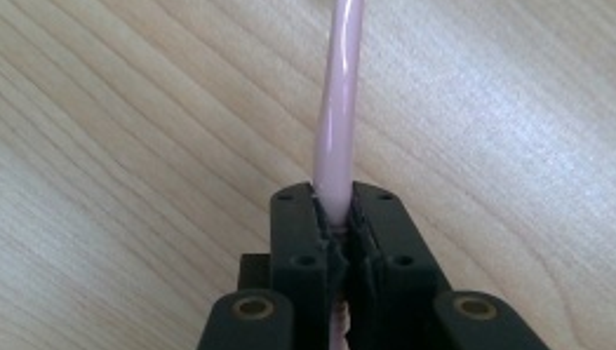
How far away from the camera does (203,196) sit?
157mm

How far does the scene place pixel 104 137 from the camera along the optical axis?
15.8cm

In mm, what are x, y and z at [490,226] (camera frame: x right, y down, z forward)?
(54, 15, 152)

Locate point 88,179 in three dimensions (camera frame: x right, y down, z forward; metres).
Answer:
(-0.069, 0.002, 0.158)

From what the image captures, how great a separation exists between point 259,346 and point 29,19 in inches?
5.63

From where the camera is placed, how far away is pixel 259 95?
0.506 ft

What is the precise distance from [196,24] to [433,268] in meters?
0.11

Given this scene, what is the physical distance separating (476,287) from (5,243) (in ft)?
0.49

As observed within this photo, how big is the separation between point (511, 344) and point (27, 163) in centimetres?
15.2

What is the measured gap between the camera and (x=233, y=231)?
157mm

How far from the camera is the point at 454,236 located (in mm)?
153

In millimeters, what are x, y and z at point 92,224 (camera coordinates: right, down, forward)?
(-68, 16, 159)

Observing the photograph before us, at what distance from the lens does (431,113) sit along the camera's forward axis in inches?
5.97

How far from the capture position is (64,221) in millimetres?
160

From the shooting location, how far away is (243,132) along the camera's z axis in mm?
155

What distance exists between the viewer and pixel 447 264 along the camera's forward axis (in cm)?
15.3

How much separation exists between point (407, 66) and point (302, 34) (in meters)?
0.03

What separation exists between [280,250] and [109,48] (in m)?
0.11
